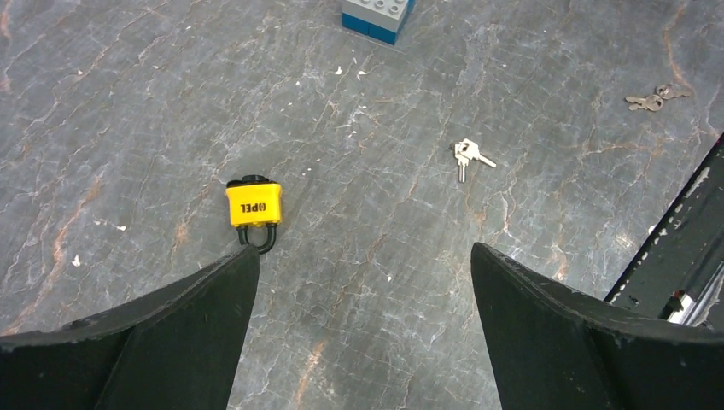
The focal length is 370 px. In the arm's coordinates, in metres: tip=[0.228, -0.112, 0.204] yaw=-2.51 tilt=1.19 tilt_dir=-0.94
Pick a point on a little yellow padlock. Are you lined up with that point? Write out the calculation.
Little yellow padlock: at (252, 192)
Spot straight below the gripper: (365, 292)
Error right in the picture ≈ -0.100 m
Error up in the picture ≈ 0.085 m
Picture right, in the arm's axes = (cos(yaw), sin(yaw)) = (cos(-2.51), sin(-2.51)) = (-0.807, -0.590)
Picture up, in the arm's axes = (-sin(yaw), cos(yaw)) = (0.590, -0.807)
Move = error right × picture right + error up × picture up = -0.100 × (-0.807, -0.590) + 0.085 × (0.590, -0.807) = (0.131, -0.010) m
Target = tip + move = (0.228, -0.112) + (0.131, -0.010) = (0.359, -0.122) m
Distance to move = √(0.131² + (-0.010)²) = 0.131 m
Lined up (within 0.02 m)? 0.131 ≥ 0.02, so no
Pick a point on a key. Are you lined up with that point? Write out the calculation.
Key: at (652, 102)
Spot straight below the gripper: (365, 292)
Error right in the picture ≈ 0.319 m
Error up in the picture ≈ 0.199 m
Picture right, in the arm's axes = (cos(yaw), sin(yaw)) = (cos(-2.51), sin(-2.51)) = (-0.807, -0.590)
Picture up, in the arm's axes = (-sin(yaw), cos(yaw)) = (0.590, -0.807)
Move = error right × picture right + error up × picture up = 0.319 × (-0.807, -0.590) + 0.199 × (0.590, -0.807) = (-0.140, -0.349) m
Target = tip + move = (0.228, -0.112) + (-0.140, -0.349) = (0.088, -0.461) m
Distance to move = √((-0.140)² + (-0.349)²) = 0.376 m
Lined up (within 0.02 m)? 0.376 ≥ 0.02, so no
